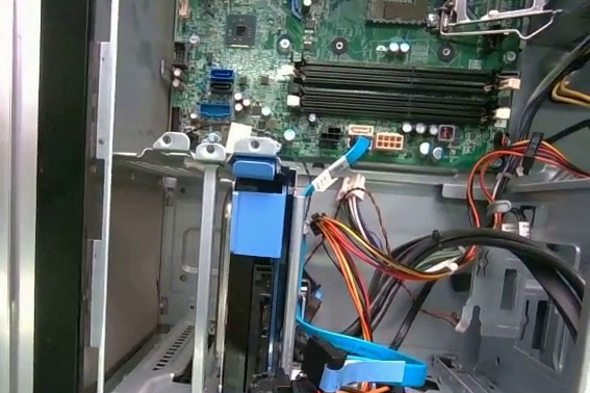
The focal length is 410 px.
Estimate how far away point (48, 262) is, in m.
0.161
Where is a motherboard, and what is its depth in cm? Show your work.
Position in the image: (317, 69)
Endpoints: (171, 69), (518, 84)
Apparent size = √((518 − 171)² + (84 − 69)²) = 347 px
True size ≈ 24.1 cm
Distance from the camera = focal length × true size / apparent size = 410 × 24.1 / 347 = 28.5 cm
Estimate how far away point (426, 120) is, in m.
0.294
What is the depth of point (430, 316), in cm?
32.5
